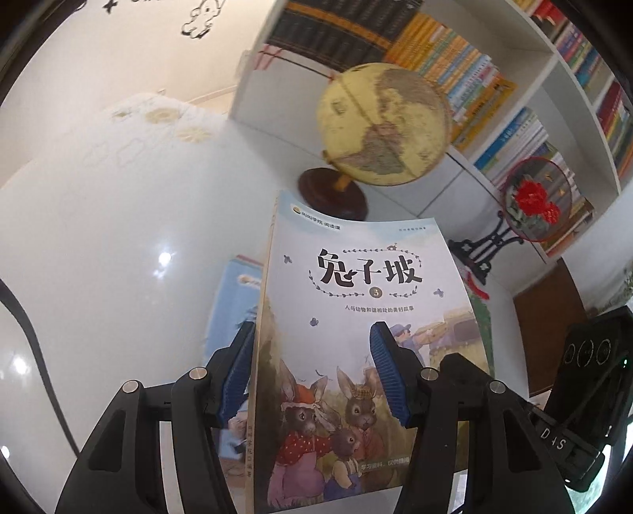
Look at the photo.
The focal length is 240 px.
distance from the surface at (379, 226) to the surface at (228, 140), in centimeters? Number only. 34.3
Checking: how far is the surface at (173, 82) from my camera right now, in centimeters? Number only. 122.9
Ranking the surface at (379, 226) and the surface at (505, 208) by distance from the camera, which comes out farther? surface at (505, 208)
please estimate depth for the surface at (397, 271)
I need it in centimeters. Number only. 18.5
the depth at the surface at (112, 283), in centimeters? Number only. 18.3
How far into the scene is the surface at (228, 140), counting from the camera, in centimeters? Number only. 39.4
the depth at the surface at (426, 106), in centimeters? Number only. 22.0
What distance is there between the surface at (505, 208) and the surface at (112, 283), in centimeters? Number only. 69.5
